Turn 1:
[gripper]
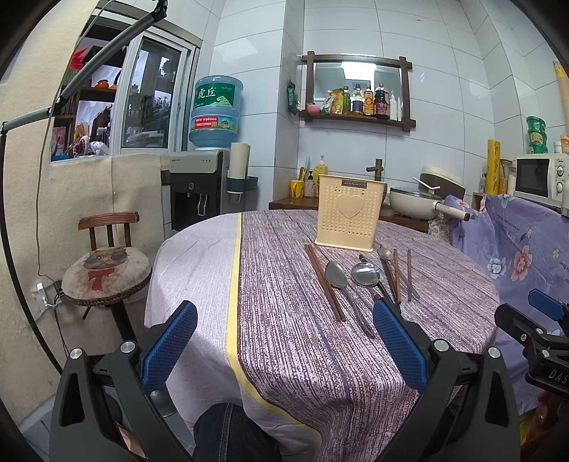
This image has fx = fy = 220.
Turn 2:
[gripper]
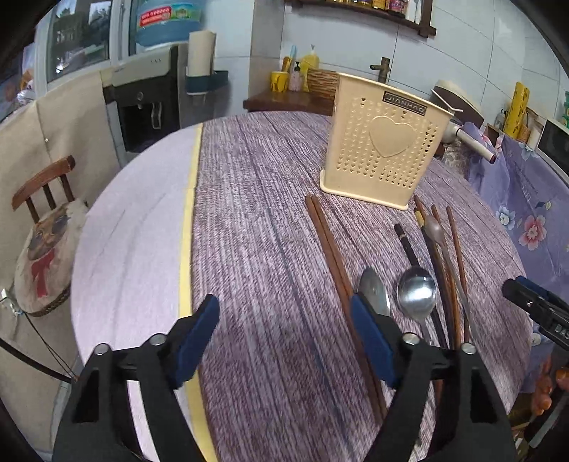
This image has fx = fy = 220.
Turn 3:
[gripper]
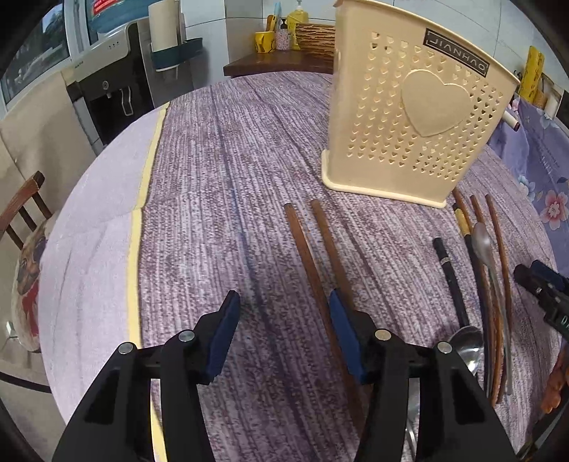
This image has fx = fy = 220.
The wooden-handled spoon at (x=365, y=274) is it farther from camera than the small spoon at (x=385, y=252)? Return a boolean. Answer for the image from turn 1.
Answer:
false
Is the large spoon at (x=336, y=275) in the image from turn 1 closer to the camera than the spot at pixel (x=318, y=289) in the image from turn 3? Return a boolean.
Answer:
false
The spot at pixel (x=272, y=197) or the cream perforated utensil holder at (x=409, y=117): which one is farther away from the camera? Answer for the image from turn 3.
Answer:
spot at pixel (x=272, y=197)
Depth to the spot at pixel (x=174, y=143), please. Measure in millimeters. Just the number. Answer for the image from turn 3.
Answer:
228
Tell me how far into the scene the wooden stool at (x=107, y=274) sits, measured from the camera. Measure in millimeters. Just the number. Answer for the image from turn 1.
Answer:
447
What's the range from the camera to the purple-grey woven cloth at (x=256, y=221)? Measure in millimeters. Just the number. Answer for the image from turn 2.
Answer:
230
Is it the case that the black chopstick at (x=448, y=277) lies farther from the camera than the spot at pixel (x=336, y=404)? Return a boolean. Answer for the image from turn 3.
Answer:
true
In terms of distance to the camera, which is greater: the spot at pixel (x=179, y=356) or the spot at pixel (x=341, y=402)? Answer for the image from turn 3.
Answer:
spot at pixel (x=341, y=402)
